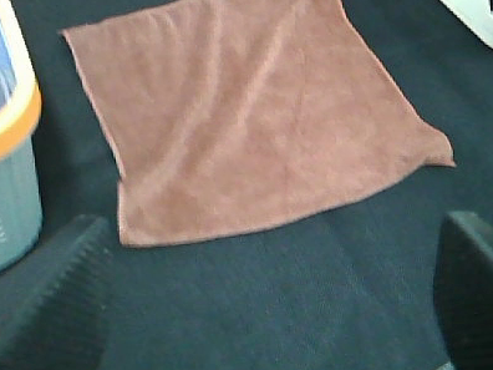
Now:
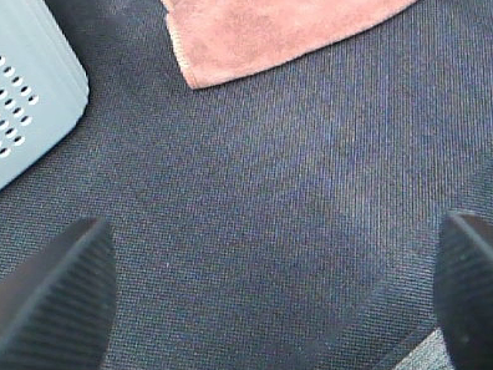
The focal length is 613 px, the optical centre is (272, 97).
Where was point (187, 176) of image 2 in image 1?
hidden
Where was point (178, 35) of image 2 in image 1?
[124, 201]
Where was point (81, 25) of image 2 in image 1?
[48, 168]
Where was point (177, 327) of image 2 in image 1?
out of view
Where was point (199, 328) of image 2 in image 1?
out of view
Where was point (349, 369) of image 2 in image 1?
out of view
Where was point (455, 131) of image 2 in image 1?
[308, 327]
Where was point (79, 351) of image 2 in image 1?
on the gripper
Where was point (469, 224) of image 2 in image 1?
on the gripper
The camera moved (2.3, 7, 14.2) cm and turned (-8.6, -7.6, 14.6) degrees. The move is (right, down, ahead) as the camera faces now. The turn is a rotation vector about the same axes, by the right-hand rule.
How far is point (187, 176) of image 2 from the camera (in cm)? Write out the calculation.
In image 1: hidden, so can't triangulate
Estimated depth ≈ 37.9 cm
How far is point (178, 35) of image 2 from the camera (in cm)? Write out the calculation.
In image 1: (124, 201)
Lens distortion: small
Without the rotation = (124, 201) rotated by (8.6, 7.6, -14.6) degrees = (227, 130)
Disparity in y = 130 - 35 = 95 px
Pixels from centre = 130 - 97 = 33 px
Depth = (focal length · move down - pixels from centre · move ahead) / disparity = (613 · 7 - 33 · 14.2) / 95 = (4291 - 468.6) / 95 = 3822.4 / 95 = 40.2 cm
